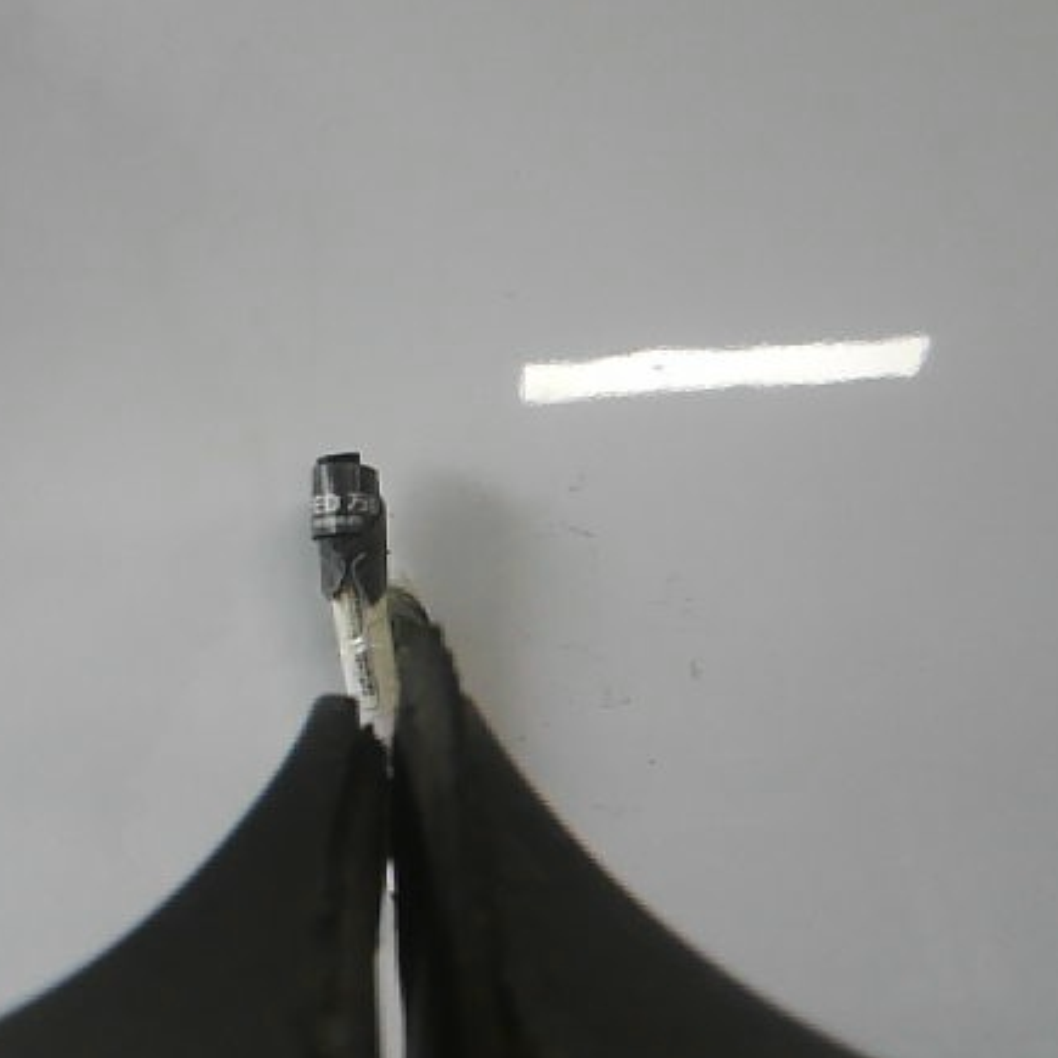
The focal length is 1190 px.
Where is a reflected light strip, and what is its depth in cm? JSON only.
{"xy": [655, 370], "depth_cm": 36.2}
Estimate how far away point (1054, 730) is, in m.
0.36
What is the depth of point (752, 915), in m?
0.36
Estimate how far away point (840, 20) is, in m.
0.36
